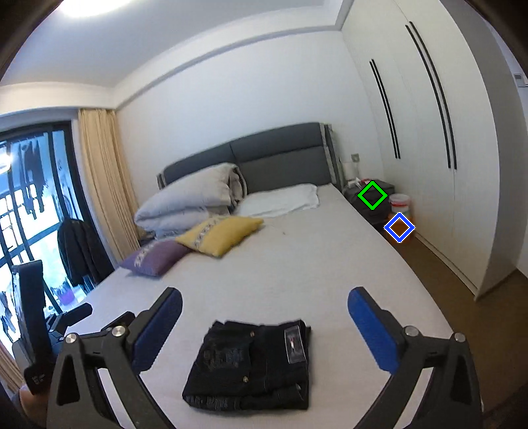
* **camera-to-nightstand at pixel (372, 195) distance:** 175 cm
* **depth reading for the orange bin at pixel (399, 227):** 160 cm
